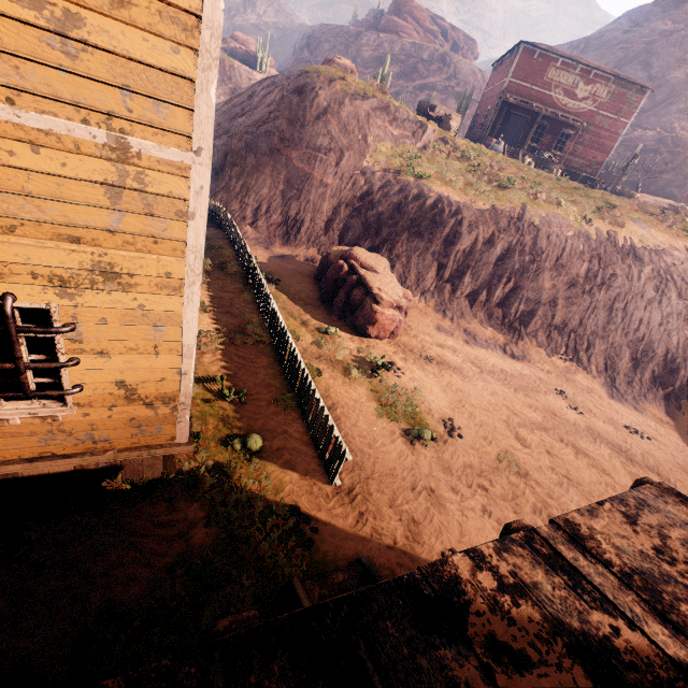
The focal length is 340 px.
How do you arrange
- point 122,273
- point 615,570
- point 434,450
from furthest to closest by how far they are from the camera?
1. point 434,450
2. point 122,273
3. point 615,570

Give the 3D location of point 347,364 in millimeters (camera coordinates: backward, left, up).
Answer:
(-10125, -111, -617)

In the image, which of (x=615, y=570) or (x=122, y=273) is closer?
(x=615, y=570)

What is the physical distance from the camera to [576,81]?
2539cm

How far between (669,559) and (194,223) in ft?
15.9

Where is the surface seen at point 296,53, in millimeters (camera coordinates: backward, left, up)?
(-60938, 8474, 51511)

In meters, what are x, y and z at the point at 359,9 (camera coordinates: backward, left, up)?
(-73.94, -3.35, 71.97)

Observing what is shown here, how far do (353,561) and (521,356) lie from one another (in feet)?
38.7

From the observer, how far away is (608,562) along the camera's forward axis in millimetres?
2260

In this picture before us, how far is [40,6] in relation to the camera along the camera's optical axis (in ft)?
7.92

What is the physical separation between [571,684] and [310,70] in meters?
26.5

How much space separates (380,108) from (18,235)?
23173 millimetres

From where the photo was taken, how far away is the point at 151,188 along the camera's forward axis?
129 inches

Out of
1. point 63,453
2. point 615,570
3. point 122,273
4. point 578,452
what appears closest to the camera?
point 615,570

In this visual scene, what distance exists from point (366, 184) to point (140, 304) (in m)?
16.3

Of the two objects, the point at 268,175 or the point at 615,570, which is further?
the point at 268,175

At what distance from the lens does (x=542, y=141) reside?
27.4 metres

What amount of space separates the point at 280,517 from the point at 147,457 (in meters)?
2.32

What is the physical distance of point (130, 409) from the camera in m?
4.62

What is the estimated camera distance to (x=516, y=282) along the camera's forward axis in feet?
51.8

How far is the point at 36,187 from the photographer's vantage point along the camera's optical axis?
296 cm

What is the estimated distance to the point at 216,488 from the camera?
580cm
